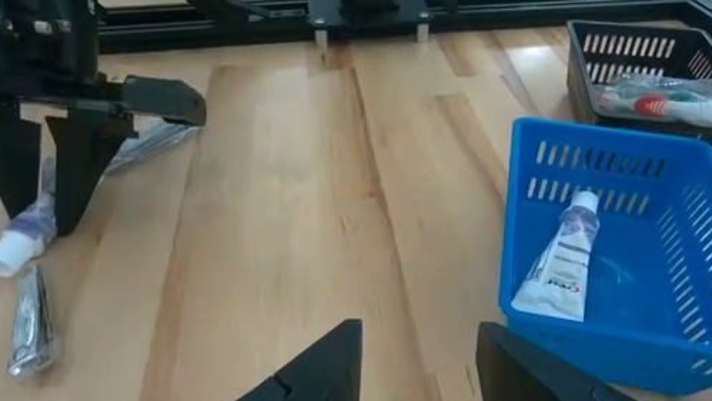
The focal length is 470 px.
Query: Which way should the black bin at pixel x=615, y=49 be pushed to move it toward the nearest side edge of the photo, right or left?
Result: Right
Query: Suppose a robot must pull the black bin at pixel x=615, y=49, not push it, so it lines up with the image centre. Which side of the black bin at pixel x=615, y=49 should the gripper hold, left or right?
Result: Left
